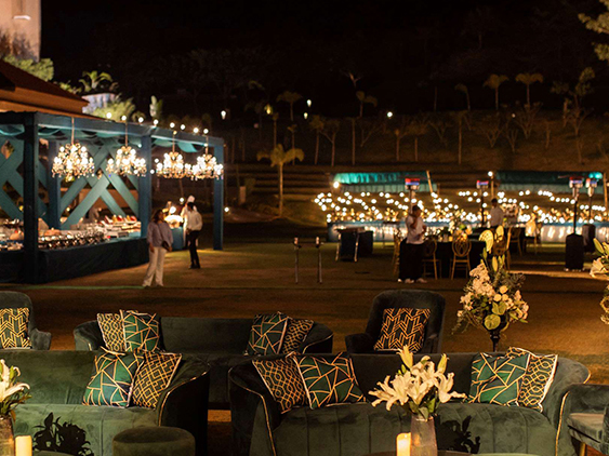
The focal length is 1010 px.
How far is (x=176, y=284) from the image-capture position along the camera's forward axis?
17.5 m

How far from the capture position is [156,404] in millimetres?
6260

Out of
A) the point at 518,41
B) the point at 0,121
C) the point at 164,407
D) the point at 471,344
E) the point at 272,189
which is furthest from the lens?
the point at 518,41

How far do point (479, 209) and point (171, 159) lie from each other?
19.2 m

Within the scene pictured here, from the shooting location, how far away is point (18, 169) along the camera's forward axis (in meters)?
19.3

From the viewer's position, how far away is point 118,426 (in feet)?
19.9

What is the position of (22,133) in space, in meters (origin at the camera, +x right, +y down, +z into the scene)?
(-5.45, -1.84, 19.14)

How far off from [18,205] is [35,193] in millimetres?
3214

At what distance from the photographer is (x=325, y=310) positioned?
45.8 ft

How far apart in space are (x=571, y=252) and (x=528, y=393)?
51.4 feet

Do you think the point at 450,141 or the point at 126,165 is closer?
the point at 126,165

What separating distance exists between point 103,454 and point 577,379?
2.93 metres

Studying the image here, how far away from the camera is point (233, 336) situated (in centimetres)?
796

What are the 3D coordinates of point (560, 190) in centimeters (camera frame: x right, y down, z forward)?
(963, -138, 3976)

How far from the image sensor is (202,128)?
51.5 metres

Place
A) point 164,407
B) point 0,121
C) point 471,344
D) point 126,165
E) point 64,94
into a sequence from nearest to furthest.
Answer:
point 164,407
point 471,344
point 0,121
point 126,165
point 64,94

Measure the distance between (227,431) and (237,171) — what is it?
39801 millimetres

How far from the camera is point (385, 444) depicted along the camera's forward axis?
20.3 feet

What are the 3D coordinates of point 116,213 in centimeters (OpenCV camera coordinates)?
(-483, -38, 2560)

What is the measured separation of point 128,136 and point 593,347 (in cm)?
1390

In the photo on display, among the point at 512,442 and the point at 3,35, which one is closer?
the point at 512,442

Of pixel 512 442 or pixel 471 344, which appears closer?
pixel 512 442

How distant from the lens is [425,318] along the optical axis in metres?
7.89
